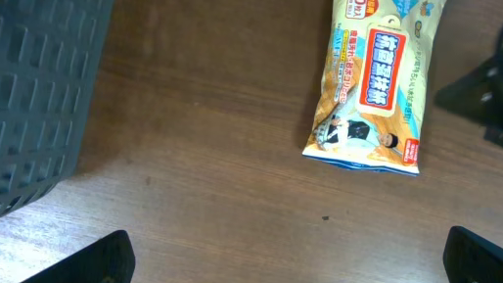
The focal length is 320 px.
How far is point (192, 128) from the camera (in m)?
0.377
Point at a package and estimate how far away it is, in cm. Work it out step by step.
Pixel: (387, 11)
Edges: (326, 61), (425, 78)
Span in pixels = √((425 - 326)² + (78 - 61)²) = 100 px
Real span ≈ 11.6 cm
Depth = focal length × real span / span in pixels = 320 × 11.6 / 100 = 37.1 cm
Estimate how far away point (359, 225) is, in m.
0.385
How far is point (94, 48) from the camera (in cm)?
34.1
